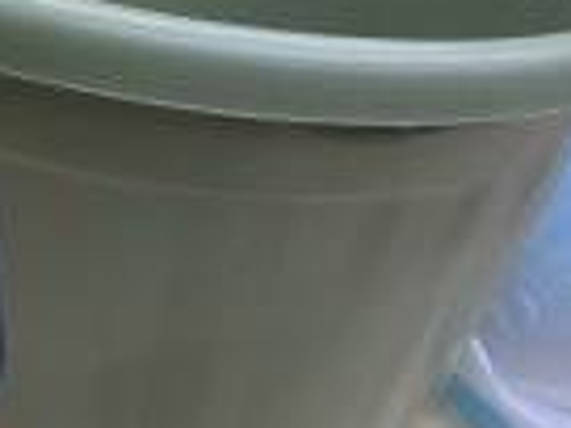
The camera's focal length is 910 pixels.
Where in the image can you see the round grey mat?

This image doesn't seem to have a round grey mat in it.

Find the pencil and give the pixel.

This image doesn't seem to have a pencil in it.

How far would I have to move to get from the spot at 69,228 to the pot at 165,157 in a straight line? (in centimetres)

2.4 cm.

